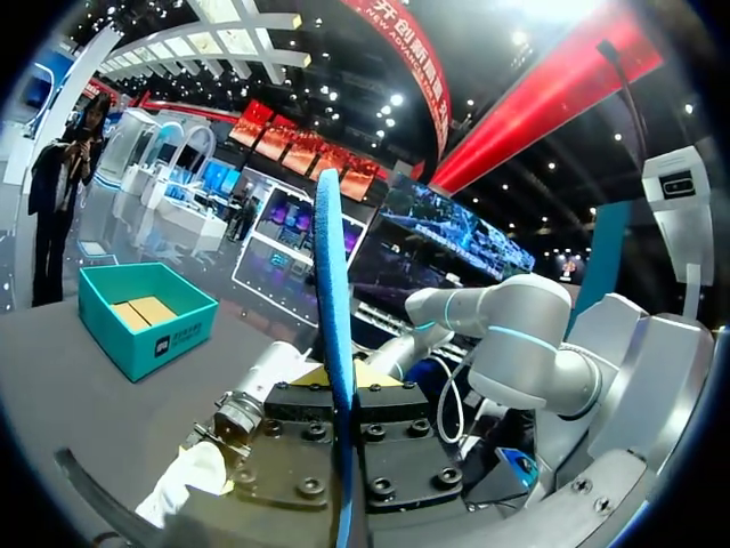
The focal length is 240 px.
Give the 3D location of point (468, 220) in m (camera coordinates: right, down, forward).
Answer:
(1.123, -0.529, 2.219)

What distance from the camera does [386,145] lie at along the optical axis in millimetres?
6087

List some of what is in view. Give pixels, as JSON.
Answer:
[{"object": "insole", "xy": [331, 275]}]

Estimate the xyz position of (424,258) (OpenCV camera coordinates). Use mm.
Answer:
(671, -146, 2322)

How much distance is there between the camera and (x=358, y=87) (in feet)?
13.746

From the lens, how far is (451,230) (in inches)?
87.27

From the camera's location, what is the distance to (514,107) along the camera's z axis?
248.6 cm

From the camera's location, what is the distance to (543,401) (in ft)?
0.723

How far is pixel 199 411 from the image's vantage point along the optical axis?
39.0 centimetres

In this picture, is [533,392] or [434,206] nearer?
[533,392]

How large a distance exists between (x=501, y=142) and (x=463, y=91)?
130.8cm

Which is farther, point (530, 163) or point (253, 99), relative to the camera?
point (253, 99)

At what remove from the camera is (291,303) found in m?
4.267

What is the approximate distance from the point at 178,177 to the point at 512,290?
5963 millimetres

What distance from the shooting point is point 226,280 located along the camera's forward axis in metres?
3.651

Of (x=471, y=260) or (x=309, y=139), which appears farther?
(x=309, y=139)

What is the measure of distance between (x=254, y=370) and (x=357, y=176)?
6.739 meters

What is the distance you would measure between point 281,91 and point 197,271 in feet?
17.125
